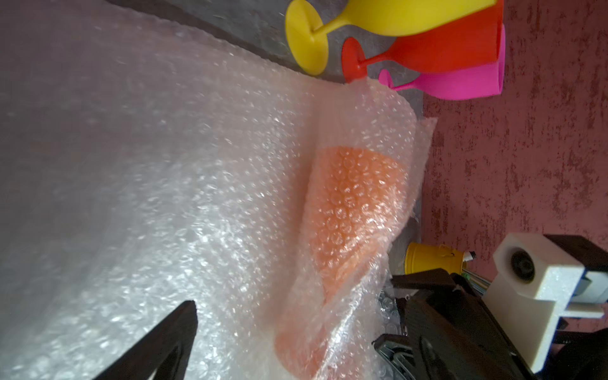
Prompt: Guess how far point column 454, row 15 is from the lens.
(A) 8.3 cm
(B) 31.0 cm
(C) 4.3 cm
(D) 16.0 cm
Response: D

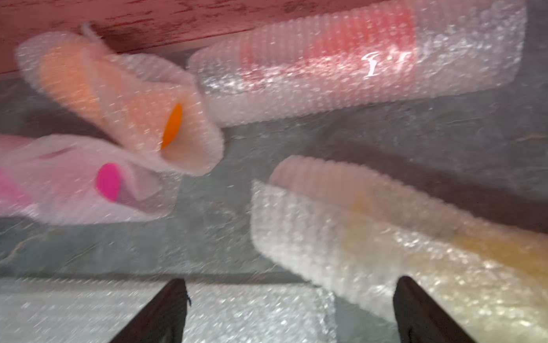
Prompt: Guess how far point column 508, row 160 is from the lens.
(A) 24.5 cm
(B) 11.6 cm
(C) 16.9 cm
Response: A

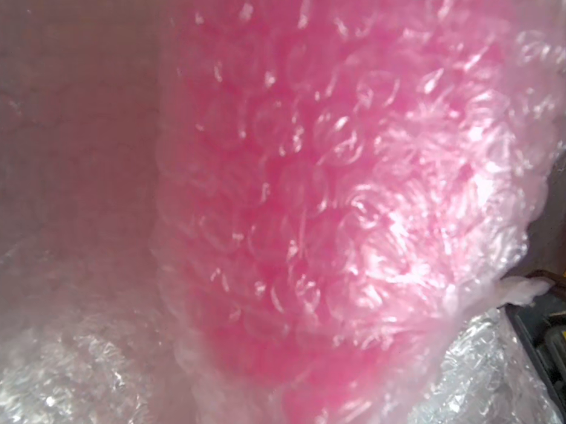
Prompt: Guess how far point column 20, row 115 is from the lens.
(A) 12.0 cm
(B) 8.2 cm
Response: A

